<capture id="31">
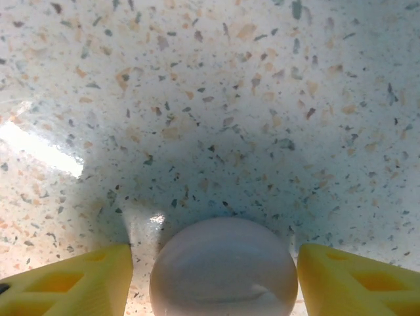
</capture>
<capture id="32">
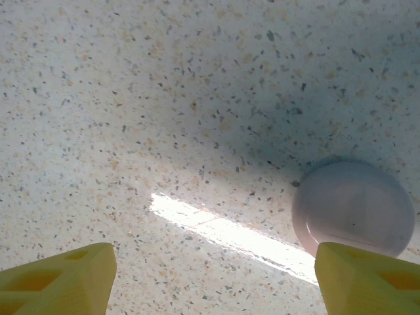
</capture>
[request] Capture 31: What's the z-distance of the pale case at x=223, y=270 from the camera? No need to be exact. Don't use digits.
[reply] three inches
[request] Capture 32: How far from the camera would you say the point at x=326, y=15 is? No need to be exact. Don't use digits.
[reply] five inches
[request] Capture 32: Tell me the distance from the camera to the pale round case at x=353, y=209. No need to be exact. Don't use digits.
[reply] five inches
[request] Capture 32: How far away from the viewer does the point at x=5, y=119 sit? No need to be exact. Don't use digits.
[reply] seven inches
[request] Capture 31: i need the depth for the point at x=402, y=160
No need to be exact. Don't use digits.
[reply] three inches
